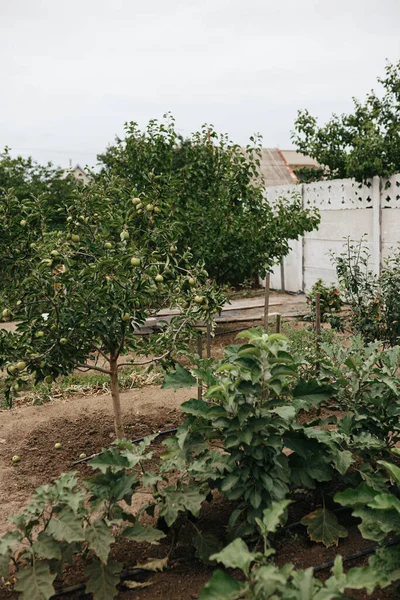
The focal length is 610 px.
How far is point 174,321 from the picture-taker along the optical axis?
4.47m

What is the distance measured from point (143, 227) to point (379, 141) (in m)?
7.51

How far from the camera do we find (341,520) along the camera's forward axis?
11.3ft

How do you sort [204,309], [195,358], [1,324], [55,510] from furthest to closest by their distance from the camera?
[1,324] > [204,309] > [195,358] > [55,510]

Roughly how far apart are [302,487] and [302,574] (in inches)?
51.1

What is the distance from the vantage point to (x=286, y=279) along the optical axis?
1351 centimetres

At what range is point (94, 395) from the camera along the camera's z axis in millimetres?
6465

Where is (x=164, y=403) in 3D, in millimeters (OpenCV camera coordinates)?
(-345, 1006, 5891)

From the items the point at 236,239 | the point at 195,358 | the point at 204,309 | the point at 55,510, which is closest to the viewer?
the point at 55,510

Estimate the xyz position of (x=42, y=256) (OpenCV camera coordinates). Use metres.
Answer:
(-1.09, -0.30, 4.20)

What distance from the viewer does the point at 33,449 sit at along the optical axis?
489 centimetres

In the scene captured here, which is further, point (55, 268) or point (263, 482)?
point (55, 268)

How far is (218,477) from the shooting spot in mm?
3072

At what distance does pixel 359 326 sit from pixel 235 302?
5.54 m

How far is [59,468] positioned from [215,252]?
4.55 m

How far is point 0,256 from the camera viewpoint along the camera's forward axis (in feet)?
13.9

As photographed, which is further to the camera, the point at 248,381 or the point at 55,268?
the point at 55,268

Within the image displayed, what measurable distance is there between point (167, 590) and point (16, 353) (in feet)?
6.10

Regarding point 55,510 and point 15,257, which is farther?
point 15,257

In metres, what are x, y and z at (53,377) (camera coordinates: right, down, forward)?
(-0.99, 0.53, 4.11)

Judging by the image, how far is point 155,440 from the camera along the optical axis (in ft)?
16.2

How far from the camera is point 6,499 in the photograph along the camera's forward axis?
158 inches

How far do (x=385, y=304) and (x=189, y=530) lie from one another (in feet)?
11.0
